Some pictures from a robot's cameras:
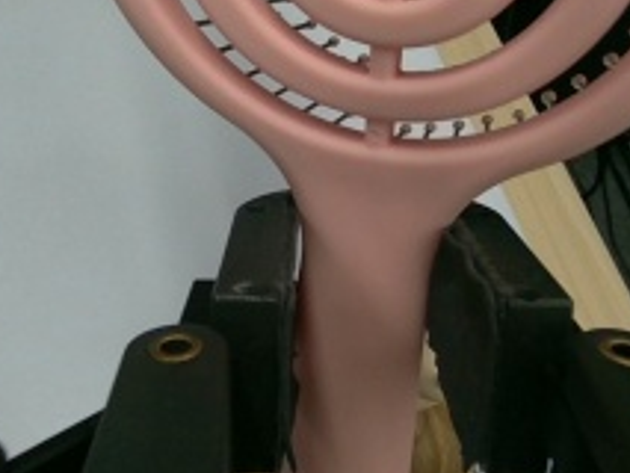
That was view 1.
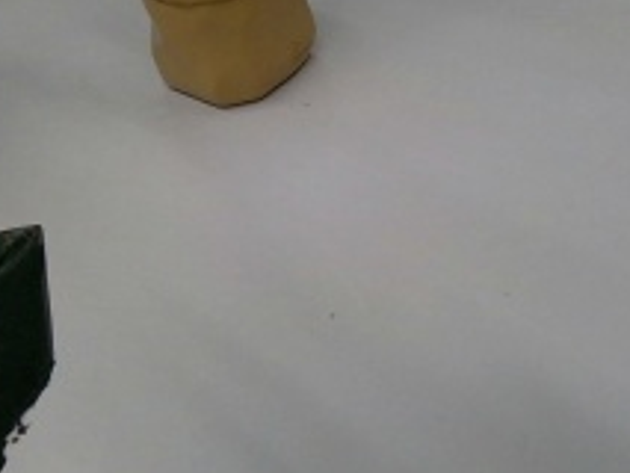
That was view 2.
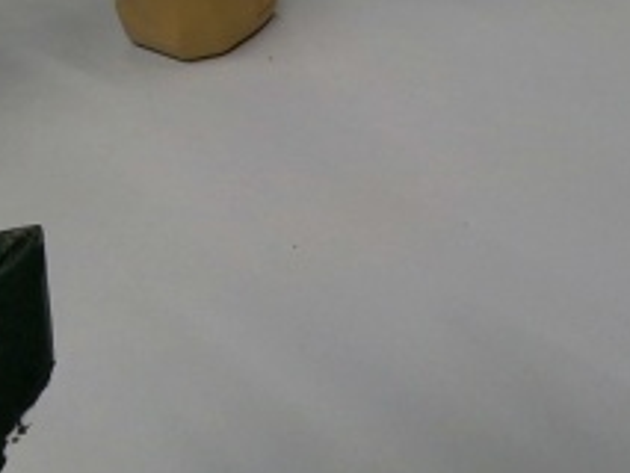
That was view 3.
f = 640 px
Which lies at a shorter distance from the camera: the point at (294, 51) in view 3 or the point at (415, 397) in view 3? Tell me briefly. That's the point at (415, 397) in view 3.
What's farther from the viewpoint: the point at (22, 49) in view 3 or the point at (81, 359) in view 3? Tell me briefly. The point at (22, 49) in view 3 is further.
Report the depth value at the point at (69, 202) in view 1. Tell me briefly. I'd say 29.4 cm.
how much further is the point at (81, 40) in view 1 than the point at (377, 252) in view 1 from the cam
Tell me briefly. Estimated 24.4 cm.
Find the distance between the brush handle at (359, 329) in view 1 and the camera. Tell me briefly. 9.3 cm.
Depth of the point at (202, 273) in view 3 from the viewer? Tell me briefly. Close to 22.0 cm.
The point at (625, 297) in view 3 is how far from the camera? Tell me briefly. Estimated at 20.3 cm.
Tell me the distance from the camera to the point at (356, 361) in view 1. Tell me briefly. The depth is 9.4 cm.
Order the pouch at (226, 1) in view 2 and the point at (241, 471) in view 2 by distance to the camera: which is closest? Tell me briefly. The point at (241, 471) in view 2 is nearer the lens.
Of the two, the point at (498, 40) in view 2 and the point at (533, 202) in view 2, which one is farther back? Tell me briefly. Looks like the point at (498, 40) in view 2.
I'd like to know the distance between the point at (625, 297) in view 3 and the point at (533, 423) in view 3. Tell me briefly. They're about 5.6 cm apart.
